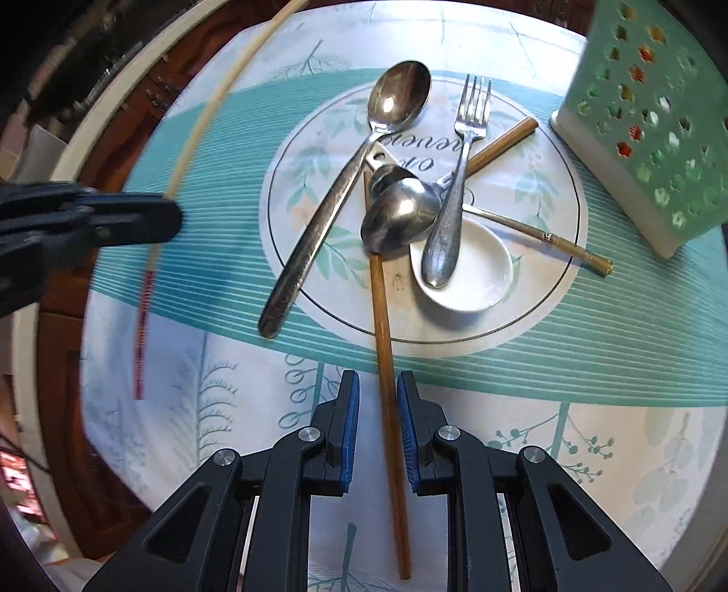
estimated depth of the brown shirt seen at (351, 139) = not visible
spoons (x, y) = (396, 214)
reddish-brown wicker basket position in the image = not found
camera range to the point at (430, 163) = 13.6 cm
lens-to-point at (292, 118) distance = 15.9 cm
